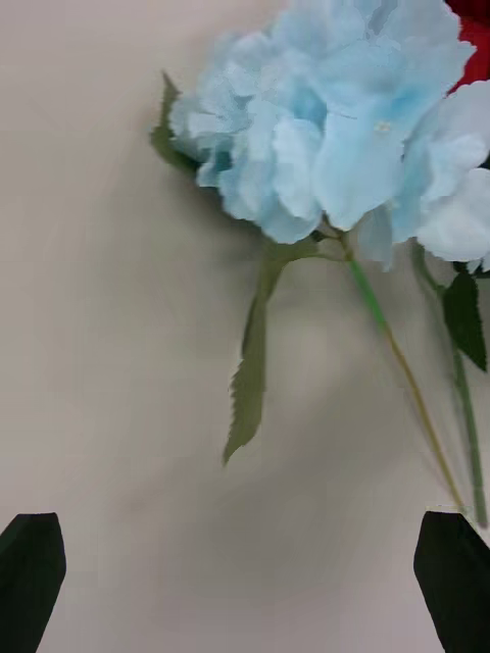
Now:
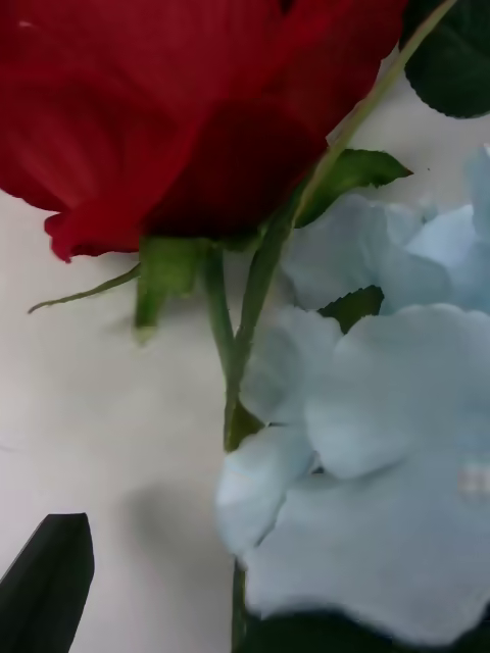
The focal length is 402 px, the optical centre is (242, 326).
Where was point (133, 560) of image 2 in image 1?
[358, 331]
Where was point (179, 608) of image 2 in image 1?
[377, 359]
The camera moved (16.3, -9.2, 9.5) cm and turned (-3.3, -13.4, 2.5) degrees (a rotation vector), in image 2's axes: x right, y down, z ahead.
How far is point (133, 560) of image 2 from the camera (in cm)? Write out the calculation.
Match in image 1: (358, 331)
Lens distortion: small
Without the rotation = (358, 331) rotated by (3.3, 13.4, -2.5) degrees = (469, 299)
Shift in x = 469 - 133 = 336 px
Pixels from centre = 469 - 242 = 227 px
Depth = (focal length * move right - pixels from centre * move ahead) / shift = (402 * 16.3 - 227 * 9.5) / 336 = (6552.6 - 2156.5) / 336 = 4396.1 / 336 = 13.1 cm
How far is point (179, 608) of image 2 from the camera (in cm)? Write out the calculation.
Match in image 1: (377, 359)
Lens distortion: too large to triangulate
Depth by eye ≈ 13.2 cm
